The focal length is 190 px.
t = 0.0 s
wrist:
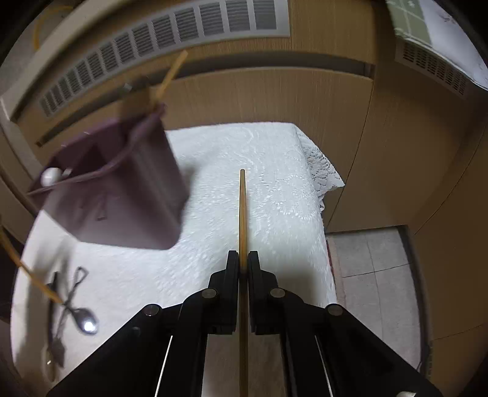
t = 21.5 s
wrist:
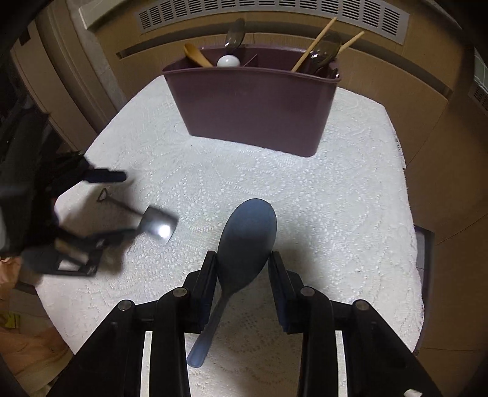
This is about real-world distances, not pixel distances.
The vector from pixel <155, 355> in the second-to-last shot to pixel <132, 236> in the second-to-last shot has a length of 12.6 centimetres.
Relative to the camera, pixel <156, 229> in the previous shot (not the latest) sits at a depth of 14.4 centimetres.
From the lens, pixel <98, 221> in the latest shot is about 20.0 centimetres away.
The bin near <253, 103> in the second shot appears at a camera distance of 16.6 centimetres.
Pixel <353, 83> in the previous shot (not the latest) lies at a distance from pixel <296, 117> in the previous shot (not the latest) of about 12.4 centimetres.
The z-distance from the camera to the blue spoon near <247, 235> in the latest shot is 10.7 centimetres.
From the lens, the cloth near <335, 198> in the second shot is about 18.3 centimetres away.
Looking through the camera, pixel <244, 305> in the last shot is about 14.7 centimetres away.
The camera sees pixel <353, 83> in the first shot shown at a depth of 22.1 centimetres.
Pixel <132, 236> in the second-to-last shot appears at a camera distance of 14.8 centimetres.
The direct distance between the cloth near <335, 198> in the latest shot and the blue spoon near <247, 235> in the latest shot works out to 12.5 centimetres.
